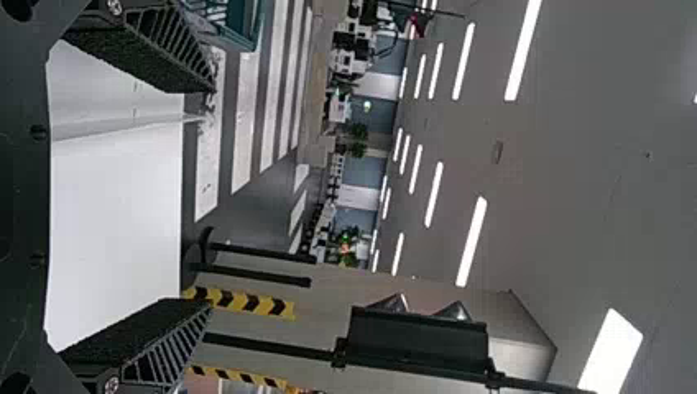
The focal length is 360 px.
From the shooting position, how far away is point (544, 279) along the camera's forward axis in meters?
2.804

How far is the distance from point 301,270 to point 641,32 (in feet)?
9.858

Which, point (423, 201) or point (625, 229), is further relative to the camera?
point (423, 201)

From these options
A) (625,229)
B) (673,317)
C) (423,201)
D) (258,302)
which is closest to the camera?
(673,317)

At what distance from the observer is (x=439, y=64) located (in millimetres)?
8110

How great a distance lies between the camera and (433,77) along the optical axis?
337.61 inches

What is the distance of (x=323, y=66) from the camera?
7.026 m

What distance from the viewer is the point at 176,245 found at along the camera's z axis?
0.678 m

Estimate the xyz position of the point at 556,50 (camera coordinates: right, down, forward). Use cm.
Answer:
(186.1, -130.6, 316.7)

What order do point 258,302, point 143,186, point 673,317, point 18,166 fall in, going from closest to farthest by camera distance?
point 18,166 → point 143,186 → point 673,317 → point 258,302

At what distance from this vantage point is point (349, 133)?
15.272m

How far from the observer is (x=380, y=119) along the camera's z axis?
15243mm

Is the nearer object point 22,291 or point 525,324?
point 22,291

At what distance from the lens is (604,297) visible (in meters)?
2.150

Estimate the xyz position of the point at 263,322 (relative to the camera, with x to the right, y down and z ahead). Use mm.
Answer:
(-613, 923, 2571)

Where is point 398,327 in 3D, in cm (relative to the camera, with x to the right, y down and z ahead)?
(25.5, 67.7, 181.8)

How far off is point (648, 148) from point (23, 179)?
262.5cm

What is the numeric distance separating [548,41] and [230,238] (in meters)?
3.574

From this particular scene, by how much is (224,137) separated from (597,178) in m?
2.747

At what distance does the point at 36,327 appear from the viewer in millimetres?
128

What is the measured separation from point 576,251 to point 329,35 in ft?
20.043

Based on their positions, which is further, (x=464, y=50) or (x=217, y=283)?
(x=464, y=50)

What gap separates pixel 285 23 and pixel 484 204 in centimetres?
319.5
